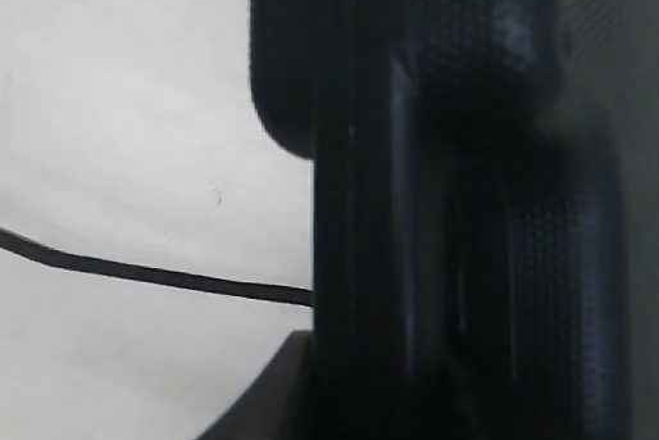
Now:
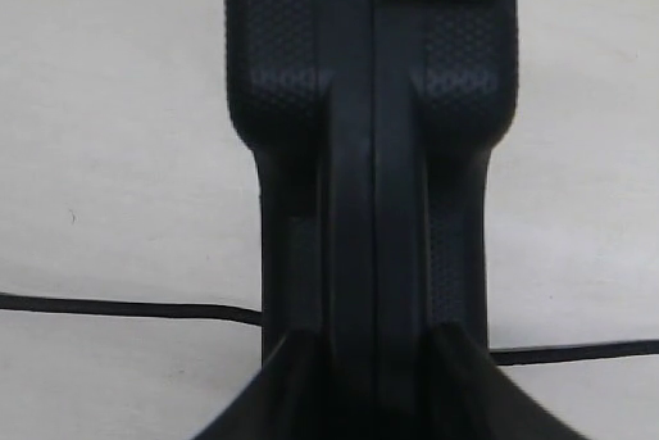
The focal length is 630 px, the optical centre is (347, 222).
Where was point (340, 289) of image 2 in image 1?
moved
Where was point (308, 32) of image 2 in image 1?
moved
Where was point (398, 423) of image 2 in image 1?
moved
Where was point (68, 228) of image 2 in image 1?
[214, 213]
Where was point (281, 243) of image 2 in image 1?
moved
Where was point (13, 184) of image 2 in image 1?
[159, 153]
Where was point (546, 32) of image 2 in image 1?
out of view
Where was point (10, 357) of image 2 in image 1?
[128, 350]
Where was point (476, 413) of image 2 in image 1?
on the gripper
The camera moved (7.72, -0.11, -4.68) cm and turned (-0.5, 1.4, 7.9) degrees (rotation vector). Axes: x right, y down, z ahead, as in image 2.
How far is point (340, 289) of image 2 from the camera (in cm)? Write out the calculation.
In image 1: it moved, so can't triangulate
Depth by eye ≈ 10.9 cm
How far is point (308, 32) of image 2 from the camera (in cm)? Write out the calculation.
In image 1: it moved, so can't triangulate
Depth by eye ≈ 11.5 cm
